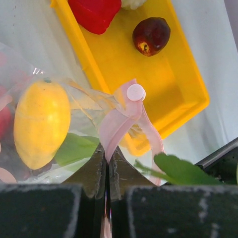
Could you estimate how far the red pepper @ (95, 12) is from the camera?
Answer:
Estimated at 14.7 inches.
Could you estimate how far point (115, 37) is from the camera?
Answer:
Estimated at 17.9 inches.
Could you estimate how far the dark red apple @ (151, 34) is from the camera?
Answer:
Estimated at 16.8 inches.
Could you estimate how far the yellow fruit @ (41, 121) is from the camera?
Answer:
Estimated at 9.6 inches.
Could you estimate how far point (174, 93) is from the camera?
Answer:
Estimated at 20.6 inches.
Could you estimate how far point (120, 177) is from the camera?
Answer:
Estimated at 3.4 inches.
